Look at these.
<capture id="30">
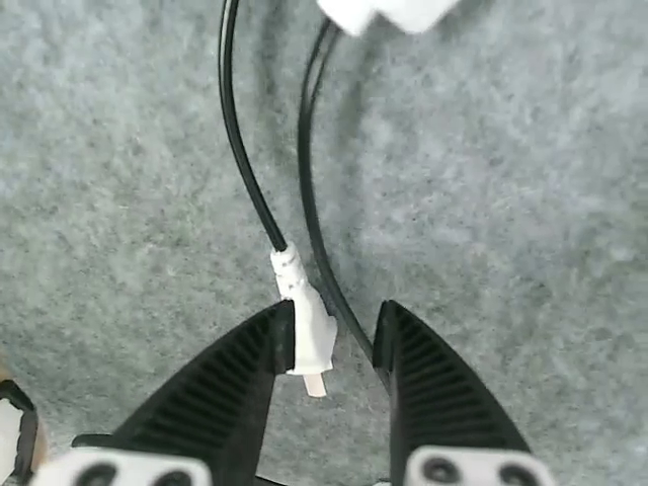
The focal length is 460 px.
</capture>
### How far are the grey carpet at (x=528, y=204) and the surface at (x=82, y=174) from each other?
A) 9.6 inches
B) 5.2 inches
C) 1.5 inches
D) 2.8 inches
B) 5.2 inches

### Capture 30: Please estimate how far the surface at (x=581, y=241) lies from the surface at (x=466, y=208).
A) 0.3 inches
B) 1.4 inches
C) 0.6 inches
B) 1.4 inches

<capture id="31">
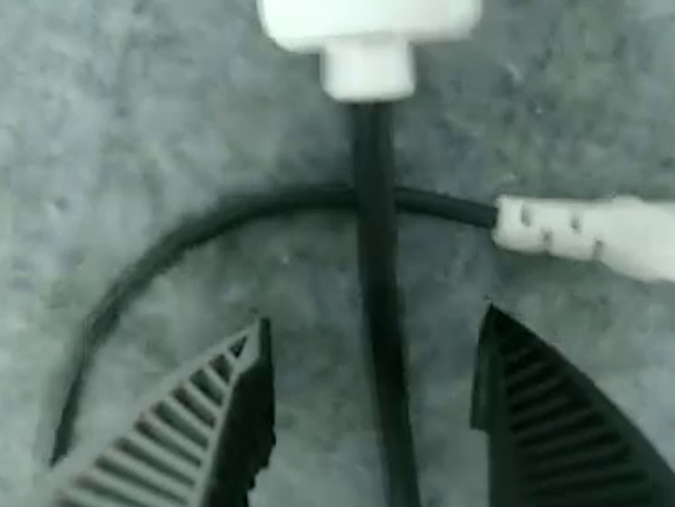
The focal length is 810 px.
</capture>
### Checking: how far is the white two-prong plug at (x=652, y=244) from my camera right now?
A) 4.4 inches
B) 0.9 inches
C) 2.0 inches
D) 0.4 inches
A) 4.4 inches

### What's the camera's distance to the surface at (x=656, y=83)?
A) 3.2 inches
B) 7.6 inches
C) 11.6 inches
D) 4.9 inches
D) 4.9 inches

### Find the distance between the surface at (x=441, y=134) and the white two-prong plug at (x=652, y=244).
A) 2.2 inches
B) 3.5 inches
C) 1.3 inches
C) 1.3 inches

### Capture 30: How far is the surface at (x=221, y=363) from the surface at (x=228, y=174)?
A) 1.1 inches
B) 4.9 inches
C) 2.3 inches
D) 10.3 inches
C) 2.3 inches

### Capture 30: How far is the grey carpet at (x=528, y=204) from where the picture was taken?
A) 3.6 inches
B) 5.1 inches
B) 5.1 inches

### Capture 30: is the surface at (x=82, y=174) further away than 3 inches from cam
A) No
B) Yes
B) Yes

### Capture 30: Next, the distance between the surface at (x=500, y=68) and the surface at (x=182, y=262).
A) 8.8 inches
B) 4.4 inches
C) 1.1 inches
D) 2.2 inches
B) 4.4 inches

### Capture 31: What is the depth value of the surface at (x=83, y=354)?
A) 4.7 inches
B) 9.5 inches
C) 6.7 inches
A) 4.7 inches

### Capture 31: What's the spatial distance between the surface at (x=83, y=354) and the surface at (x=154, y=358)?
0.4 inches.

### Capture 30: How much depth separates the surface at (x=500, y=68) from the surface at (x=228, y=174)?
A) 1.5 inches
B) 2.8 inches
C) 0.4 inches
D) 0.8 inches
D) 0.8 inches

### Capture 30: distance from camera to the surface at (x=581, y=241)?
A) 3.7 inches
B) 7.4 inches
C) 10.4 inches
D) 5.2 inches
D) 5.2 inches

